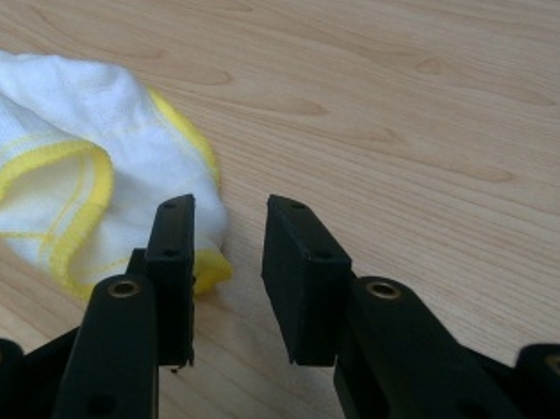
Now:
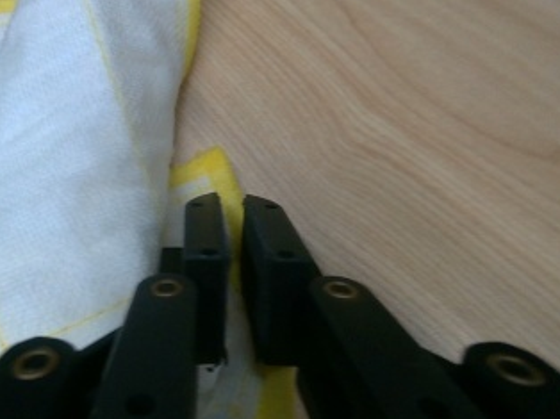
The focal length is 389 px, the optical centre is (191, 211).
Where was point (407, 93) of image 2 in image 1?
[75, 45]
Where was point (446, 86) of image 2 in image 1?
[99, 36]
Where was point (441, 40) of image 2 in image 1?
[97, 15]
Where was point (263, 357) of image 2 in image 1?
on the gripper
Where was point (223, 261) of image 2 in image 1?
on the gripper
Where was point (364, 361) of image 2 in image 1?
on the gripper
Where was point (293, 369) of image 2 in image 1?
on the gripper
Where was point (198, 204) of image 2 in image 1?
on the gripper
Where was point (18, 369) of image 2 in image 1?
on the gripper
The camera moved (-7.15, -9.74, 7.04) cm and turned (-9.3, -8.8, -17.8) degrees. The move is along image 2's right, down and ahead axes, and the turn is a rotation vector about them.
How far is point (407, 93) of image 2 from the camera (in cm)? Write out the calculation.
In image 1: (75, 45)
Lens distortion: small
Without the rotation = (75, 45) rotated by (9.3, 8.8, 17.8) degrees = (199, -51)
Parallax in x = 199 − 407 = -208 px
Pixels from centre = 199 − 191 = 8 px
Depth = (focal length × move right − pixels from centre × move ahead) / parallax = (389 × (-7.15) − 8 × 7.04) / (-208) = (-2781.35 − 56.32) / (-208) = -2837.67 / (-208) = 13.6 cm
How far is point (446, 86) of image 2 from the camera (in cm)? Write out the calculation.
In image 1: (99, 36)
Lens distortion: small
Without the rotation = (99, 36) rotated by (9.3, 8.8, 17.8) degrees = (226, -55)
Parallax in x = 226 − 446 = -220 px
Pixels from centre = 226 − 191 = 35 px
Depth = (focal length × move right − pixels from centre × move ahead) / parallax = (389 × (-7.15) − 35 × 7.04) / (-220) = (-2781.35 − 246.4) / (-220) = -3027.75 / (-220) = 13.8 cm
